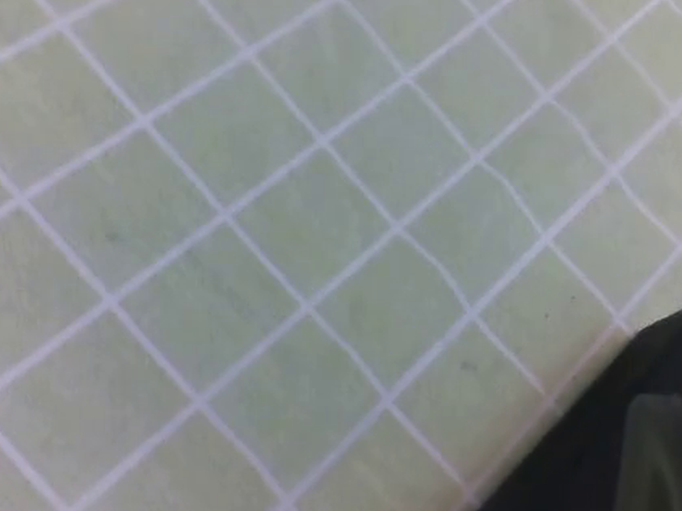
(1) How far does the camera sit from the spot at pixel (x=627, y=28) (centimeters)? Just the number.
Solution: 41.1
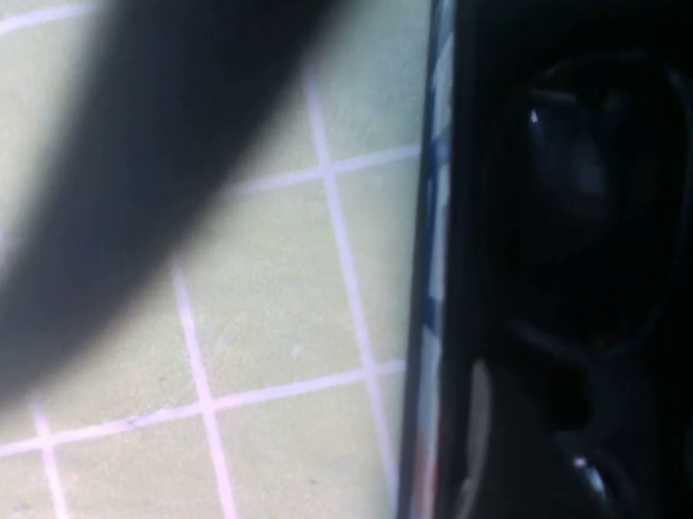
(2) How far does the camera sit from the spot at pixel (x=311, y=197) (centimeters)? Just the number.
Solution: 16.5
